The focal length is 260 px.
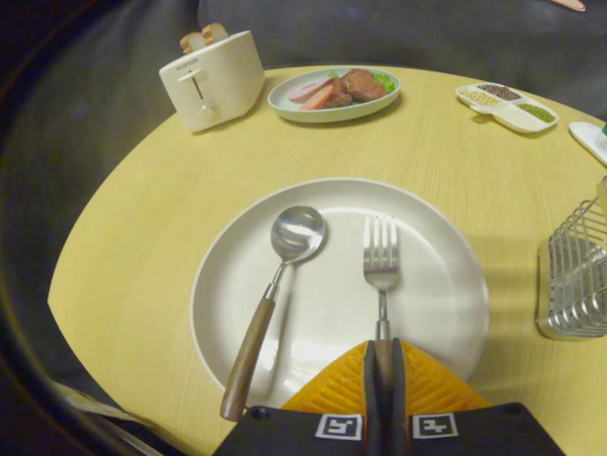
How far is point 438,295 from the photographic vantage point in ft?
0.542

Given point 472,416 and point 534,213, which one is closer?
point 472,416

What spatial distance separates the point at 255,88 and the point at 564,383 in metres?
0.646

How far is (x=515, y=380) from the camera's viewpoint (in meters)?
0.114

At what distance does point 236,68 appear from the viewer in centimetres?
34.7

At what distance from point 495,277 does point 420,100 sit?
1.138 feet

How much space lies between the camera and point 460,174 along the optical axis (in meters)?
0.243

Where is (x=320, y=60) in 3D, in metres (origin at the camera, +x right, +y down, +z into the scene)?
(-0.001, -0.543, 0.609)

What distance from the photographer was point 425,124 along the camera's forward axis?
1.014 feet

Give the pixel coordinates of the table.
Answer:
(133,246)

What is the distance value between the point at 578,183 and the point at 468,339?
290 millimetres

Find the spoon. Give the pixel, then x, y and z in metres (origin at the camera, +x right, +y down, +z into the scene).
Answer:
(252, 346), at (-0.038, 0.085, 0.153)

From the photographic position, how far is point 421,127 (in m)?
0.308

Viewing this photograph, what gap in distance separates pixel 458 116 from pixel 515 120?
0.092 m

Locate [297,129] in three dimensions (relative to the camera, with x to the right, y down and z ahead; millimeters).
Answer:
(-17, -162, 361)

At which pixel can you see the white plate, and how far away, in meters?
(446, 327), 0.149 meters

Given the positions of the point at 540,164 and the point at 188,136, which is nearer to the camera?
the point at 540,164

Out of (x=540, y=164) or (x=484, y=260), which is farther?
(x=540, y=164)

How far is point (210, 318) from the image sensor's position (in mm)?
189

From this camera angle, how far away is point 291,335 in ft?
0.604

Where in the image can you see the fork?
(381, 262)
